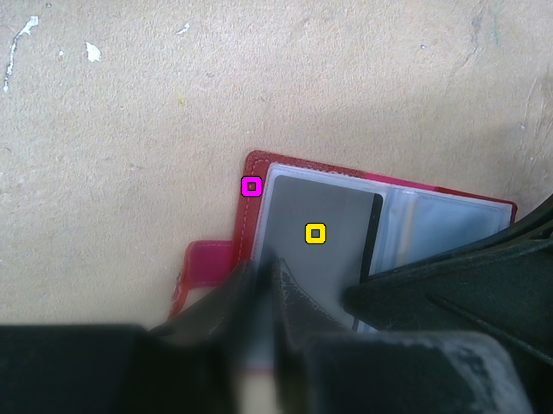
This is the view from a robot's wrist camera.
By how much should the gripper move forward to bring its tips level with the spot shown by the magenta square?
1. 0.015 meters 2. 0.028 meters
2. 0.028 meters
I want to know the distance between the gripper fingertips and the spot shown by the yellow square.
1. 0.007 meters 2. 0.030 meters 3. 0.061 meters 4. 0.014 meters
2. 0.030 meters
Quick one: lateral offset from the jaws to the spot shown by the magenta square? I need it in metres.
Left by 0.005 meters.
